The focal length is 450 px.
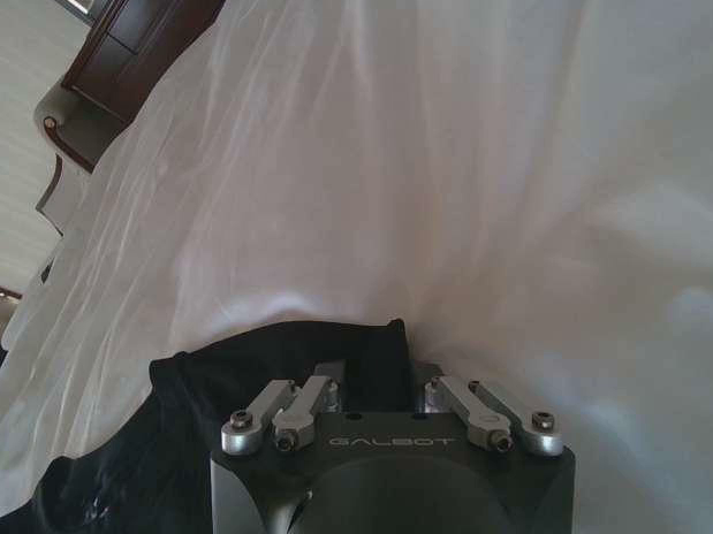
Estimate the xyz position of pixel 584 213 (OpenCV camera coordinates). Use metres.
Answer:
(0.079, -0.018, 0.155)

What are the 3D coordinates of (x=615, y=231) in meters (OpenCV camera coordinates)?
(0.083, -0.011, 0.144)

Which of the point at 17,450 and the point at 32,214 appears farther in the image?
the point at 32,214

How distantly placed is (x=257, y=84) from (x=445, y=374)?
41.9 cm

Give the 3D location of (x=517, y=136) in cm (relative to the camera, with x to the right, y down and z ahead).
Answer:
(7.0, -5.7, 19.5)

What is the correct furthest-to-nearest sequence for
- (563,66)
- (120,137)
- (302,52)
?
(120,137)
(302,52)
(563,66)

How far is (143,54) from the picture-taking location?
2402mm

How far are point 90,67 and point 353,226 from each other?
276.8 centimetres

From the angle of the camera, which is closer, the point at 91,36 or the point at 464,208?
the point at 464,208

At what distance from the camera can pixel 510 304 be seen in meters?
0.16

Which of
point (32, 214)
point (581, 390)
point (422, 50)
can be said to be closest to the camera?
point (581, 390)

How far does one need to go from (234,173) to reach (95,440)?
0.804ft

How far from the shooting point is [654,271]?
13.0cm

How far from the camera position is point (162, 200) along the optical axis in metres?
0.54

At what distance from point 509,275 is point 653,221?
49 mm

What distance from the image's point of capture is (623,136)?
156 millimetres

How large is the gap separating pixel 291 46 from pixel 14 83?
3230 mm

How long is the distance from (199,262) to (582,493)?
30.8 centimetres

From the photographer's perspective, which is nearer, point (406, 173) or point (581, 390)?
point (581, 390)

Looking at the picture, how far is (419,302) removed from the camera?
19.7cm

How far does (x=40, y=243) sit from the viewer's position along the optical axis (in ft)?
11.35

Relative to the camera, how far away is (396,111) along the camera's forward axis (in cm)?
27.1

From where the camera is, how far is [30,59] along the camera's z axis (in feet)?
8.88
